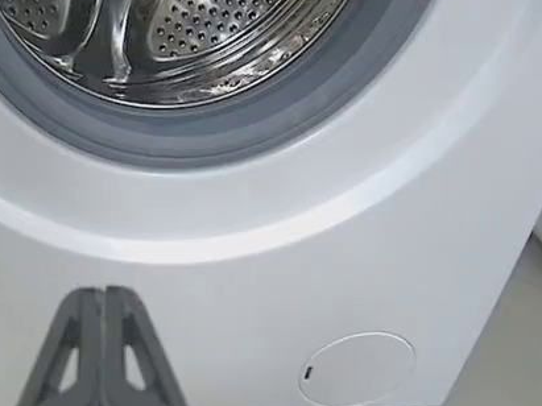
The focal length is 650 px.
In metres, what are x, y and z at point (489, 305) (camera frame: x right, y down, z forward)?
(0.197, 0.097, 0.652)

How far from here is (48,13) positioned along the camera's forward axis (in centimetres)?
76.1

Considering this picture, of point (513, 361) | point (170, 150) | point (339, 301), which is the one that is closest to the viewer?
point (170, 150)

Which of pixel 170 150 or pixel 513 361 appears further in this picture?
pixel 513 361

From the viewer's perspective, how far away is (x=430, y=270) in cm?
60.9

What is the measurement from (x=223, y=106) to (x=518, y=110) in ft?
0.712

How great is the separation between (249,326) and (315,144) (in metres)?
0.179

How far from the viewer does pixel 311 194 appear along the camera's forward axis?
55.4 cm

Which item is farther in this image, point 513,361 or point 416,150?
point 513,361

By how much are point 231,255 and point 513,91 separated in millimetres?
240

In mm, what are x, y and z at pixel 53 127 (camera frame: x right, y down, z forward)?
(-164, -59, 471)

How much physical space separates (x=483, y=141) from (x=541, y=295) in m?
0.513

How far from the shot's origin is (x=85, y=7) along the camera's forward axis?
2.580ft

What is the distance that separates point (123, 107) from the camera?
499 millimetres

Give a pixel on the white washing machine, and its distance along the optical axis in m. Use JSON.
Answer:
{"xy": [201, 244], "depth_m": 0.548}

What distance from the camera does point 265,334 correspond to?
608 mm

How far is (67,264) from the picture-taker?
20.16 inches

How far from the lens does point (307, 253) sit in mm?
566
